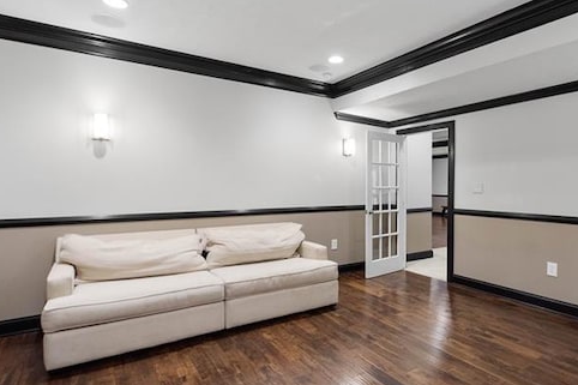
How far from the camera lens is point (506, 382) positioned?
86.3 inches

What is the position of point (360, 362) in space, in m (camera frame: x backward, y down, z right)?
(-2.51, 1.21, 0.52)

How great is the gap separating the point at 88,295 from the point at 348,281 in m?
2.92

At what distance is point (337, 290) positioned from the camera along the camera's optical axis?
360 centimetres

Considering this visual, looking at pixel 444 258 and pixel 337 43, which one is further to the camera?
pixel 444 258

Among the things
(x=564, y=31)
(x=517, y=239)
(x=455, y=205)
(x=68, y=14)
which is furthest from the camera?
(x=455, y=205)

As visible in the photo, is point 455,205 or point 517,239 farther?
point 455,205

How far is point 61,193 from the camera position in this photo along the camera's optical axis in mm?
3134

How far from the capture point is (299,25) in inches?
109

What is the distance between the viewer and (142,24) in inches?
112

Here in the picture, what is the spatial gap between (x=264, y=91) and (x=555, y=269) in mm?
3645

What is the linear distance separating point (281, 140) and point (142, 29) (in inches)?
74.7

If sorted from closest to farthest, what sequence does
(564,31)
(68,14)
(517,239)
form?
(564,31) → (68,14) → (517,239)

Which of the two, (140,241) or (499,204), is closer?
(140,241)

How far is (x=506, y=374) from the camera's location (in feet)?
7.43

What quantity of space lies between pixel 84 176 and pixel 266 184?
1835mm

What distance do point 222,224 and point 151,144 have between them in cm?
112

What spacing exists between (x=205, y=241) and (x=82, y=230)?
3.52ft

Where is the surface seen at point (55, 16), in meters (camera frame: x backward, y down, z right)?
(-2.75, -1.41, -1.85)

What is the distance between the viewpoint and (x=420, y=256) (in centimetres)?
555

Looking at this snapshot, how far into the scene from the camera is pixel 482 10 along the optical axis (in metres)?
2.36

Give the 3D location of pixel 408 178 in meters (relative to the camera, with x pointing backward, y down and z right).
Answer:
(-5.30, -0.24, 1.91)

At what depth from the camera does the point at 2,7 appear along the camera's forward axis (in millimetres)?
2652
